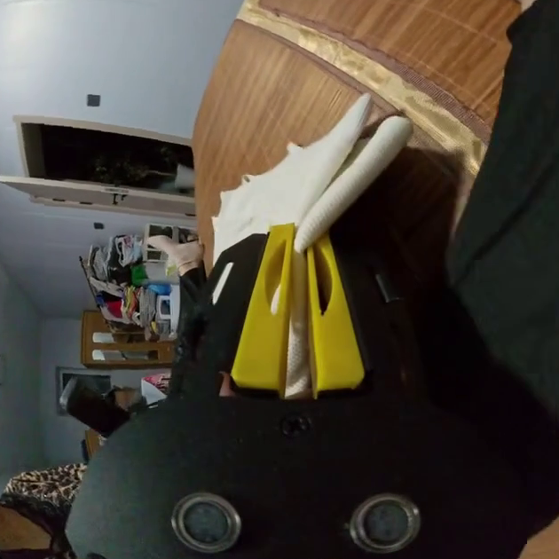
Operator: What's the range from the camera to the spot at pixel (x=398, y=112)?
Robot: approx. 23.7 centimeters
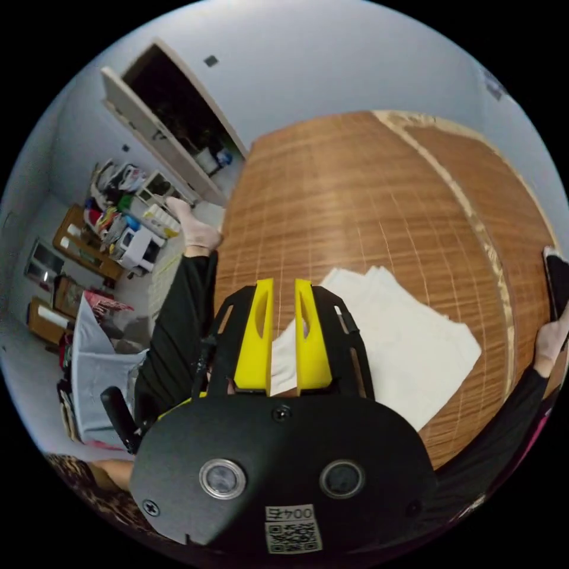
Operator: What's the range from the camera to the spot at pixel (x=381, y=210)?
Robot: approx. 41.9 centimeters
